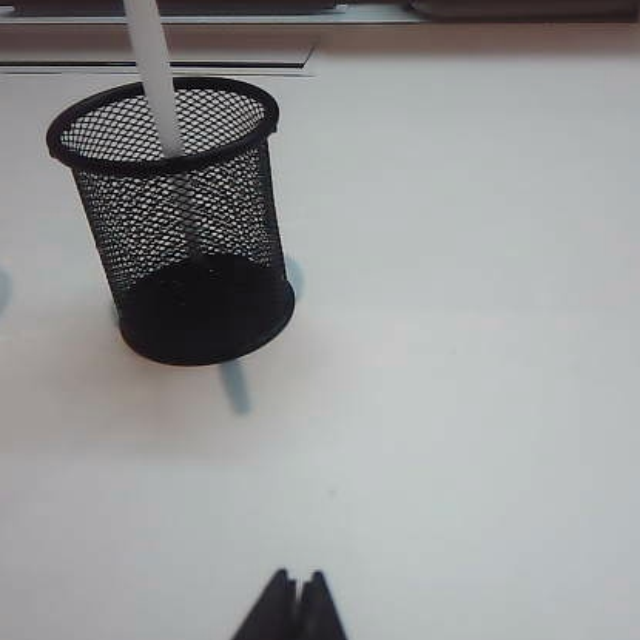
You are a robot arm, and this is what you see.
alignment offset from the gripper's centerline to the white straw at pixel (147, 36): Left 2.9 inches / up 1.5 inches
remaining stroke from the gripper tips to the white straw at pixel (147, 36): 8.2 inches
